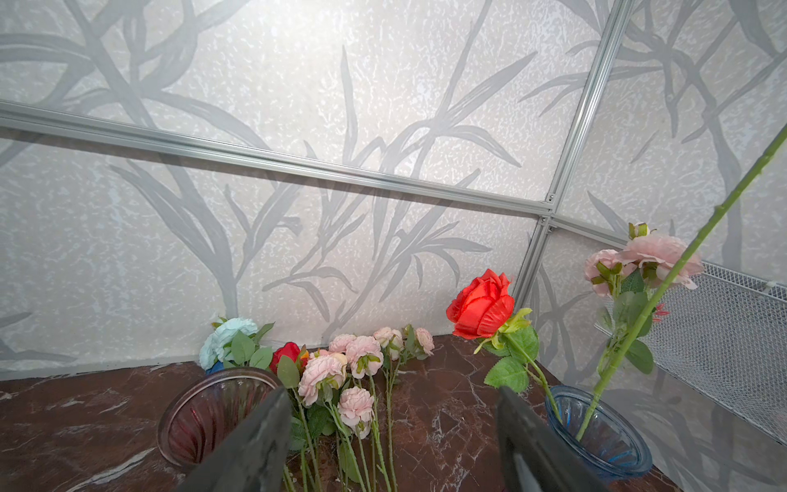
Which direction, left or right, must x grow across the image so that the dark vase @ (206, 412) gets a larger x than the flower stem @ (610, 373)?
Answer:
Left
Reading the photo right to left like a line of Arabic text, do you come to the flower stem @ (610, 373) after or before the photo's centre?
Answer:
Before
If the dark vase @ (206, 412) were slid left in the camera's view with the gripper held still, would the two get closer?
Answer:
No
